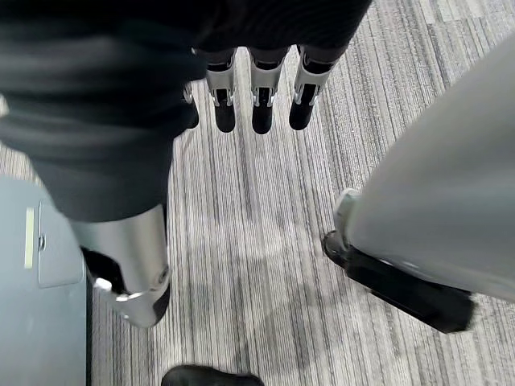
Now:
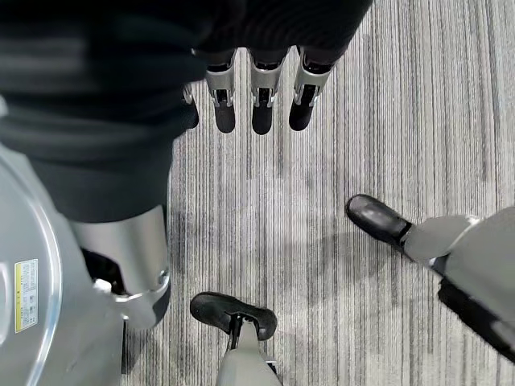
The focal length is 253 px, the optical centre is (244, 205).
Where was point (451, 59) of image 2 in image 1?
[404, 88]
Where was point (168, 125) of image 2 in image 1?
on the gripper
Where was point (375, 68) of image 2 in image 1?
[329, 106]
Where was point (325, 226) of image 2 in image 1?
[304, 268]
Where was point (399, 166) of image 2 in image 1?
hidden
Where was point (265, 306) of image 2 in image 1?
[248, 374]
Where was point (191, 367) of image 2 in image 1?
out of view
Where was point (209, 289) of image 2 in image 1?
[182, 360]
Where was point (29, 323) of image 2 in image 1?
out of view
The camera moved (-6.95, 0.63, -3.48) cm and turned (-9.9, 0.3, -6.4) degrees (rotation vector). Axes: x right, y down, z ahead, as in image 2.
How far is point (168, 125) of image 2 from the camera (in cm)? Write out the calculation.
Same point in image 1: it moves with the camera, so can't triangulate
Depth ~ 6.1 cm
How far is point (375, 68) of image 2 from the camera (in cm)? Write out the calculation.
Same point in image 1: (329, 106)
Lens distortion: small
With the camera's turn undone = (329, 106) rotated by (9.9, -0.3, 6.4) degrees = (349, 63)
Shift in x = 349 - 375 = -26 px
Pixels from centre = 349 - 244 = 105 px
Depth = (focal length * move right - pixels from centre * move ahead) / shift = (253 * (-6.95) - 105 * (-3.48)) / (-26) = (-1758.35 - (-365.4)) / (-26) = -1392.95 / (-26) = 53.6 cm
